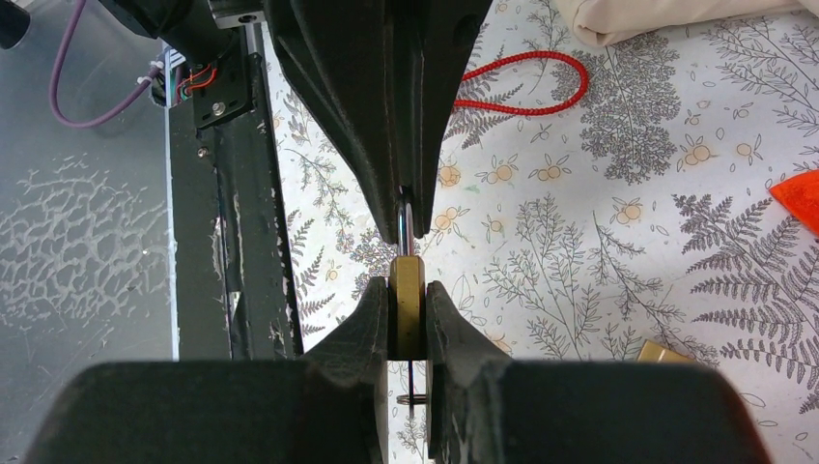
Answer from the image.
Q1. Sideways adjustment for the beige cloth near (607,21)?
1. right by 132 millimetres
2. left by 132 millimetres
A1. 1

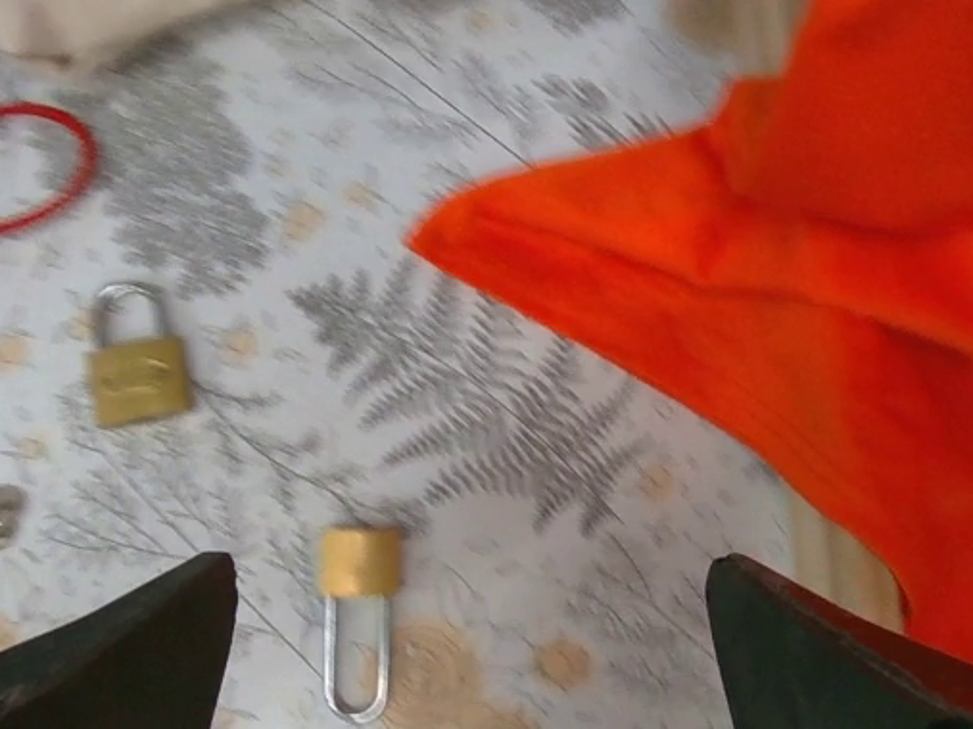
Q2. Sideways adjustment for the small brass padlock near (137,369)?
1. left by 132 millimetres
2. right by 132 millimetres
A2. 1

